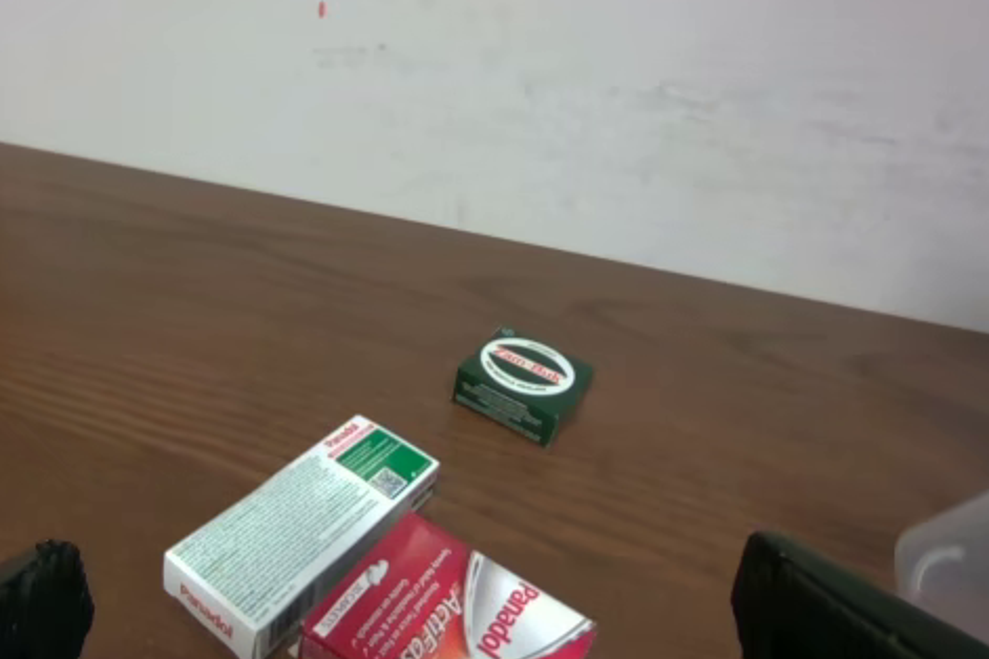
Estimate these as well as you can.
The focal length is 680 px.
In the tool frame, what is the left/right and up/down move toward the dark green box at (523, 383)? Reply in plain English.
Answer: To line the gripper up with the dark green box at (523, 383) in its own frame, it should move 2.8 in to the right and 4.9 in down.
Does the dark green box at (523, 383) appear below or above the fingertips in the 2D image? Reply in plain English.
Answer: The dark green box at (523, 383) appears above the fingertips in the 2D image.
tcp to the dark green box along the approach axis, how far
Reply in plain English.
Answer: For the fingertips to be even with the dark green box, the arm must advance 10.3 in.
